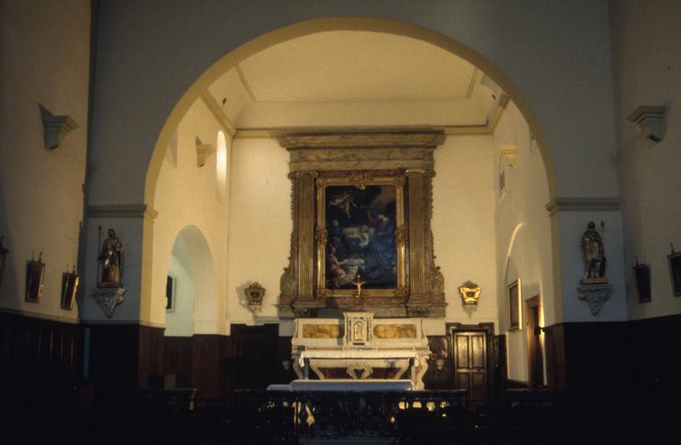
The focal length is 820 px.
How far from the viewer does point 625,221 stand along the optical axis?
34.3ft

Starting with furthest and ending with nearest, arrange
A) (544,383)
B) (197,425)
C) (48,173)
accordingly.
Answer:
(544,383)
(48,173)
(197,425)

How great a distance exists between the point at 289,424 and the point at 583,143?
520 cm

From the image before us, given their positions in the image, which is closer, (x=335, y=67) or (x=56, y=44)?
(x=56, y=44)

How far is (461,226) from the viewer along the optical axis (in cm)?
1948

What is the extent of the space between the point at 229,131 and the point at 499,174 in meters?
6.34

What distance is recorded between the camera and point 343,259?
19.3 m

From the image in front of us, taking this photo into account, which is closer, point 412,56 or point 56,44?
point 56,44

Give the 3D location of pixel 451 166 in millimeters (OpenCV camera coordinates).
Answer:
(2649, -1330, 19656)

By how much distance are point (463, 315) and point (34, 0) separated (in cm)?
1247

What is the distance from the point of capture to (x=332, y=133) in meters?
19.6

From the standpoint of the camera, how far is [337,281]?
19203 millimetres

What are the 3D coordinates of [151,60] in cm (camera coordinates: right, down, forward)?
(-261, -223, 1136)

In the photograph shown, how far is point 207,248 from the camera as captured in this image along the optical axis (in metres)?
17.8

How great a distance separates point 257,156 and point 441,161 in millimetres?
4411

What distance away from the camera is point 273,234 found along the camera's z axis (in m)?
19.6

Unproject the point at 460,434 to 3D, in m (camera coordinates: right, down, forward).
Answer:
(1.08, 1.91, 7.44)

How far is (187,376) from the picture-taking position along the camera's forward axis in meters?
17.7

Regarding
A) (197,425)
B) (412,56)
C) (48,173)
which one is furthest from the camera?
(412,56)

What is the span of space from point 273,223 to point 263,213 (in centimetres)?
35

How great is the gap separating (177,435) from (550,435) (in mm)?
3555

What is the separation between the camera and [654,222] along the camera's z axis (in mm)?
9508

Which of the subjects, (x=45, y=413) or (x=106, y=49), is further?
(x=106, y=49)
